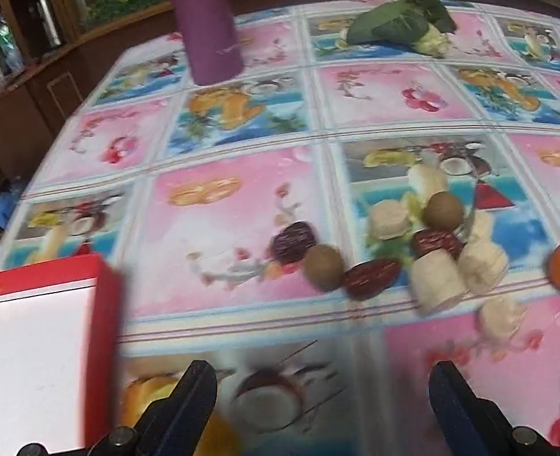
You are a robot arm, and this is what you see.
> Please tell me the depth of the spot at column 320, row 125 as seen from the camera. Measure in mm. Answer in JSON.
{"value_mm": 276}
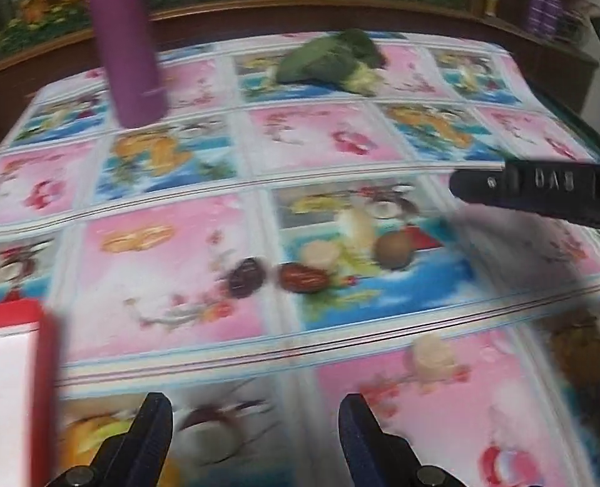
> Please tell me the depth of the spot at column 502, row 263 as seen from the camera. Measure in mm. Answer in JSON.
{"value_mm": 251}
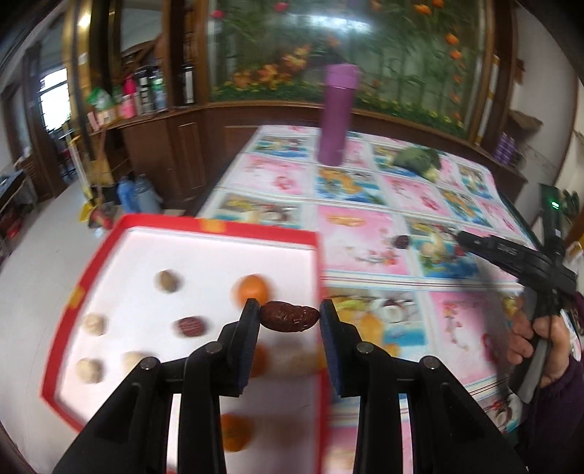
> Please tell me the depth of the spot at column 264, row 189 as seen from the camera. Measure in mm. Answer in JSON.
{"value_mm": 366}
